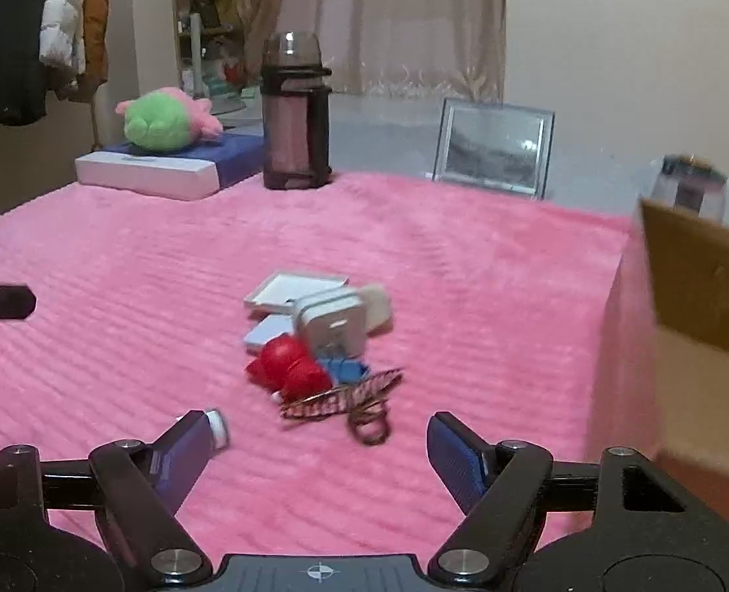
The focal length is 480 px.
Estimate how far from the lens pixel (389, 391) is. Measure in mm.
398 mm
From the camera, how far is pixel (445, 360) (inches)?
17.1 in
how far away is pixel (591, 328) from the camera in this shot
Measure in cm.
47.4 cm
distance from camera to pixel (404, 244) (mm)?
642 mm
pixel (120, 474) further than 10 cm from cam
nope
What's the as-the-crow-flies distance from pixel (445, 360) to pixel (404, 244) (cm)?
24.3 cm
